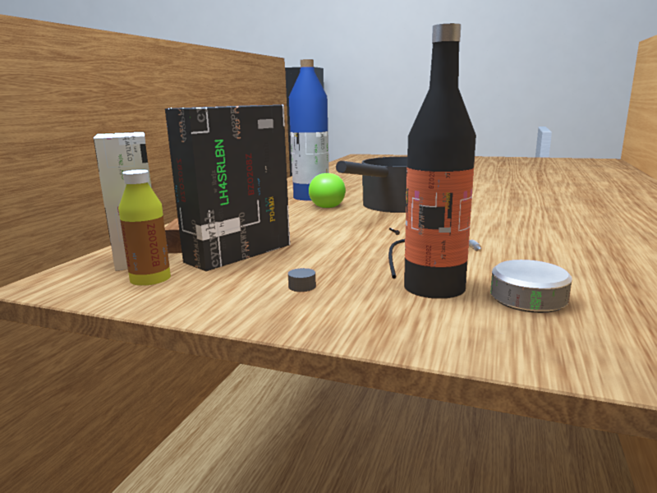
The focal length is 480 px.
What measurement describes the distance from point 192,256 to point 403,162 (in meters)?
0.602

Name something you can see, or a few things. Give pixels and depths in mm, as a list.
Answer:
- cap (301, 279): 591 mm
- can (530, 286): 515 mm
- bottle (308, 130): 1073 mm

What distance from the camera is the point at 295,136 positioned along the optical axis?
1.090 m

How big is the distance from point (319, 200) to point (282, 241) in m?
0.263

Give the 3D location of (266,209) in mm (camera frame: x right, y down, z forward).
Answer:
(-95, -56, 734)

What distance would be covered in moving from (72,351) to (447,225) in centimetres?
95.9

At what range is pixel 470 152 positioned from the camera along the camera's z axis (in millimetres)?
528

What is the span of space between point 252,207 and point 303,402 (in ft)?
3.550

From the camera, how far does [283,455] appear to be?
1383mm

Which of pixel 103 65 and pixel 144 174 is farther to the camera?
pixel 103 65

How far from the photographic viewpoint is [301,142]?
1084 millimetres

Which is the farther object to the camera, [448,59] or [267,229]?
[267,229]

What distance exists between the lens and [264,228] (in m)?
0.738

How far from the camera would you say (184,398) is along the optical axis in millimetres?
1538

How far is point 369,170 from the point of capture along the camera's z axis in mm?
898

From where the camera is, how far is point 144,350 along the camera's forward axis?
1339mm

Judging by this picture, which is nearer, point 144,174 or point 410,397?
point 144,174

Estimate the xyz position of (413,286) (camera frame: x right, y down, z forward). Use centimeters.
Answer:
(10.3, 4.8, 57.9)
